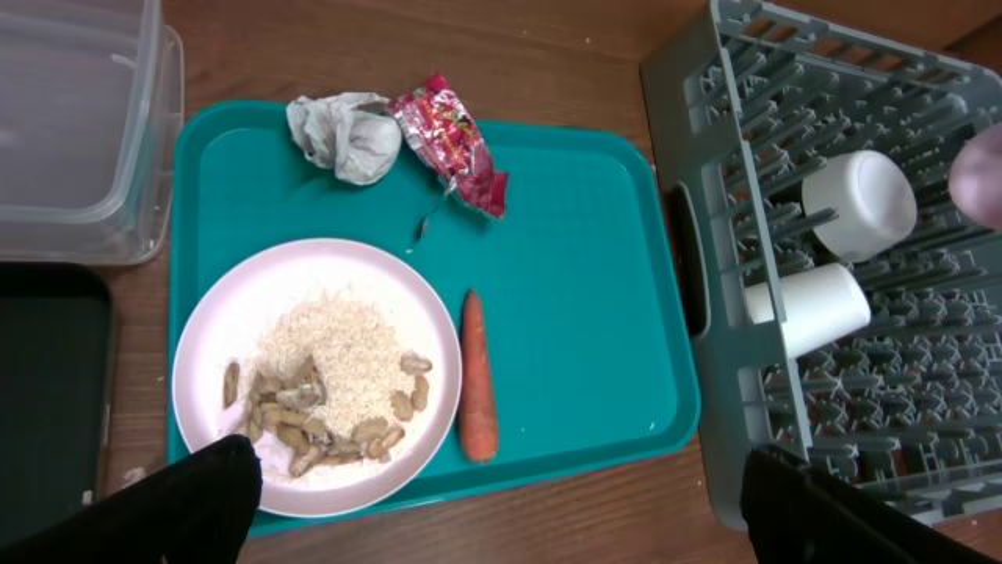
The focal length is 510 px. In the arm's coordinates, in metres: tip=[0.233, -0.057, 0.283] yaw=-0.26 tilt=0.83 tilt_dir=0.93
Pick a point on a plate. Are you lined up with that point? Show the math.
Plate: pixel (313, 376)
Where the gripper would land, going straight down: (346, 444)
Gap right in the picture ≈ -0.026 m
Gap up in the picture ≈ 0.043 m
Picture right, in the arm's axes = (cos(yaw), sin(yaw)) = (cos(-0.26), sin(-0.26)) = (0.966, -0.257)
Picture up, in the arm's axes = (-sin(yaw), cos(yaw)) = (0.257, 0.966)
Move = gap right × picture right + gap up × picture up = -0.026 × (0.966, -0.257) + 0.043 × (0.257, 0.966) = (-0.014, 0.048) m
New position = tip + move = (0.233, -0.057) + (-0.014, 0.048) = (0.219, -0.009) m
Distance to move = √((-0.014)² + 0.048²) = 0.050 m
Lined up (within 0.02 m)? 0.050 ≥ 0.02, so no
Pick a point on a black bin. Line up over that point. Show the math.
Black bin: pixel (46, 390)
Where the gripper would land, going straight down: (346, 444)
Gap right in the picture ≈ -0.178 m
Gap up in the picture ≈ 0.029 m
Picture right, in the arm's axes = (cos(yaw), sin(yaw)) = (cos(-0.26), sin(-0.26)) = (0.966, -0.257)
Picture up, in the arm's axes = (-sin(yaw), cos(yaw)) = (0.257, 0.966)
Move = gap right × picture right + gap up × picture up = -0.178 × (0.966, -0.257) + 0.029 × (0.257, 0.966) = (-0.164, 0.074) m
New position = tip + move = (0.233, -0.057) + (-0.164, 0.074) = (0.069, 0.017) m
Distance to move = √((-0.164)² + 0.074²) = 0.180 m
Lined up to begin with (within 0.02 m)? 0.180 ≥ 0.02, so no
